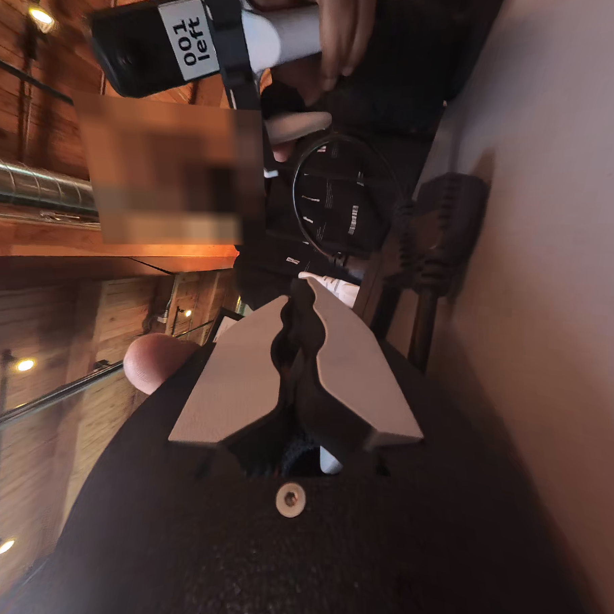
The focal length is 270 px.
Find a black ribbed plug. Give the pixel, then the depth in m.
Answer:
(442, 229), 0.129 m

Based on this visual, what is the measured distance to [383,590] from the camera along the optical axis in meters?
0.041

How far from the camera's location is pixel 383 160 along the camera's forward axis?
1.083 ft

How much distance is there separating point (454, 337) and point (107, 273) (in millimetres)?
2664

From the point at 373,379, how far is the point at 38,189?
2395mm

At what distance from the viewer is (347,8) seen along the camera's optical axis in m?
0.167

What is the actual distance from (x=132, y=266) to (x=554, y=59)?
2980 millimetres

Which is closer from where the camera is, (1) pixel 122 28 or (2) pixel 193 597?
(2) pixel 193 597

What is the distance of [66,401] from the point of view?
3.151 metres

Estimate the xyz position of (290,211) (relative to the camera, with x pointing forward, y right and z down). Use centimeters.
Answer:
(48.4, -3.0, -17.4)

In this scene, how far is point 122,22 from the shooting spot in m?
0.166

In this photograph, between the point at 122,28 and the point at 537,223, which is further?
the point at 122,28

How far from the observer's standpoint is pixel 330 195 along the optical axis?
0.457 metres

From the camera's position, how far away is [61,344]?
2904mm

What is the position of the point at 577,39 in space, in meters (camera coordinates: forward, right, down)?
(0.100, 0.100, -0.099)

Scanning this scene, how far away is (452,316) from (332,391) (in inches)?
3.21

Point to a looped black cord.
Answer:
[302,201]

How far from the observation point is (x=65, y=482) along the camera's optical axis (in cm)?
338.7

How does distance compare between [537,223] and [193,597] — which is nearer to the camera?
[193,597]
